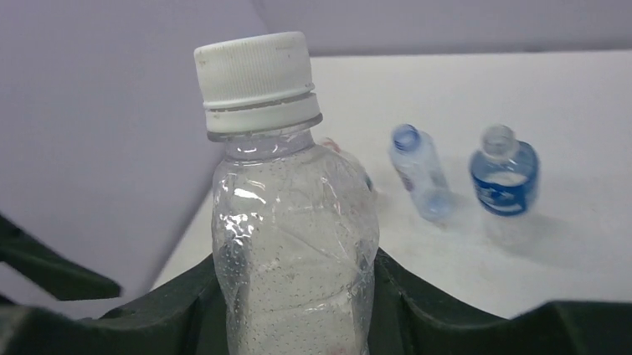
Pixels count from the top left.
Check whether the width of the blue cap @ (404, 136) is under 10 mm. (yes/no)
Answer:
no
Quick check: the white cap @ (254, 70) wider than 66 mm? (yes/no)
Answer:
no
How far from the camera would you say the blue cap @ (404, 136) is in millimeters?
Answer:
~428 mm
